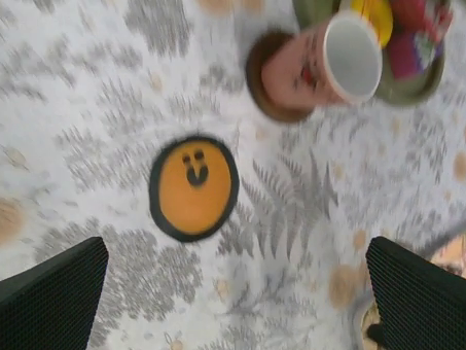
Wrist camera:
### Tell me the coordinates of the mug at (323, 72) in the camera's frame of reference, where the axes are x forward, y right, z up, in cm.
(32.6, 5.8, 8.4)

